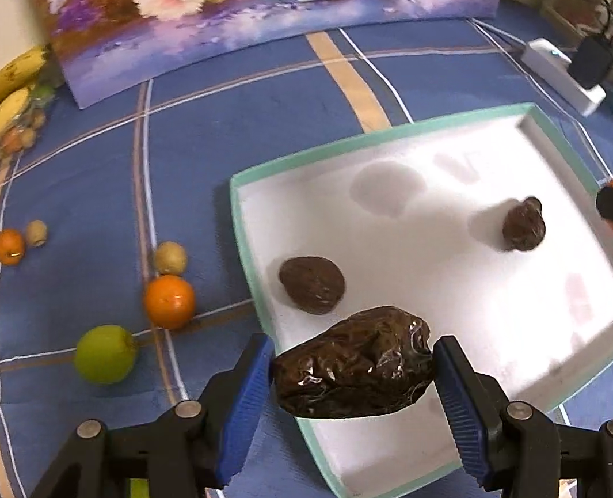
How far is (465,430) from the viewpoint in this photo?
2.85 inches

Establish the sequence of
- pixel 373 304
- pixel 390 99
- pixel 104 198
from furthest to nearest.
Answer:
pixel 390 99, pixel 104 198, pixel 373 304

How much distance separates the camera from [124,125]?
1.049 feet

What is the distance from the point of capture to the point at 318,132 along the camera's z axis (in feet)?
0.949

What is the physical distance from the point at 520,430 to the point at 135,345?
229 millimetres

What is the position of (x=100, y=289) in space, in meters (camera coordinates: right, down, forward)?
(-0.166, 0.032, 0.247)

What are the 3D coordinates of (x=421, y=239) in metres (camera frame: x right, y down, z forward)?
(0.083, -0.007, 0.246)

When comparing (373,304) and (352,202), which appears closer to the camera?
(373,304)

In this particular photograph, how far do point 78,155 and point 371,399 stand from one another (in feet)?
1.201

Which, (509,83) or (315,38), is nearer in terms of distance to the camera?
(509,83)

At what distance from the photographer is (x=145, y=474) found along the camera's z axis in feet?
0.205

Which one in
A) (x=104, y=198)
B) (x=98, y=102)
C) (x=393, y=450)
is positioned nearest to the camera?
(x=393, y=450)

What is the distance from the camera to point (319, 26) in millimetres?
365

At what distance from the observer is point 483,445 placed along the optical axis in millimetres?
60

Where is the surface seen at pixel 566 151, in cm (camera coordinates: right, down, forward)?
(23.5, -9.1, 25.1)

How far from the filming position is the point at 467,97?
0.307 meters

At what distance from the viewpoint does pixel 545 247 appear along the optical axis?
23.6 cm

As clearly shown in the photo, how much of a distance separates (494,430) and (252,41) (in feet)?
1.392

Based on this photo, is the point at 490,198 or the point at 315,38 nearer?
the point at 490,198

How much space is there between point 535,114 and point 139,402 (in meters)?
0.416

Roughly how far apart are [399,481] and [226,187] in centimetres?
24.6

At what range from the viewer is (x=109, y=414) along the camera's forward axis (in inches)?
8.13

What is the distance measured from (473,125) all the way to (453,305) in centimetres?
16.6
